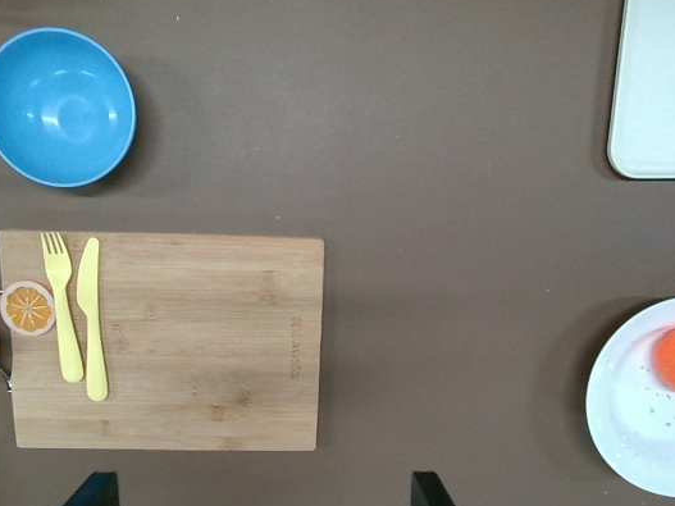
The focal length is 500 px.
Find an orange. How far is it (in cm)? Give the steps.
Pixel: (27, 302)
Opposite edges: (0, 308), (53, 308)
Span in the image = 53 - 0 = 53 px
True span: about 5.3 cm
Depth = focal length * true span / span in the image = 500 * 5.3 / 53 = 50.0 cm
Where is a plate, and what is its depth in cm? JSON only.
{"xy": [644, 424], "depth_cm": 58.1}
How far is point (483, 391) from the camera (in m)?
0.566
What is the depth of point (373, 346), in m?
0.548
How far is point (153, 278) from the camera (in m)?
0.509
